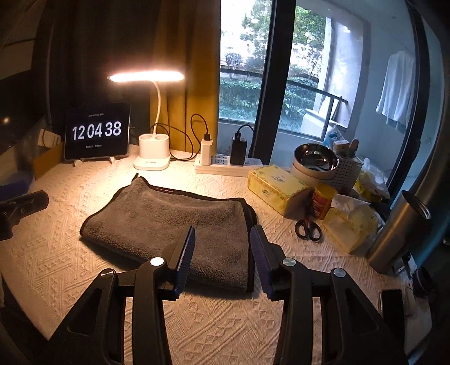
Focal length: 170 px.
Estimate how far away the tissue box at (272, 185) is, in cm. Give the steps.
Real size ≈ 14.0 cm
Edges: (250, 170), (302, 205)
Size in the image = sqrt((302 - 250)^2 + (205 - 170)^2) = 63 px
Depth = focal length * real size / size in the image = 170 * 14.0 / 63 = 37.8 cm
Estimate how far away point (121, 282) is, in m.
0.062
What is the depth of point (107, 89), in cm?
39.8
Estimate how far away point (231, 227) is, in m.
0.291
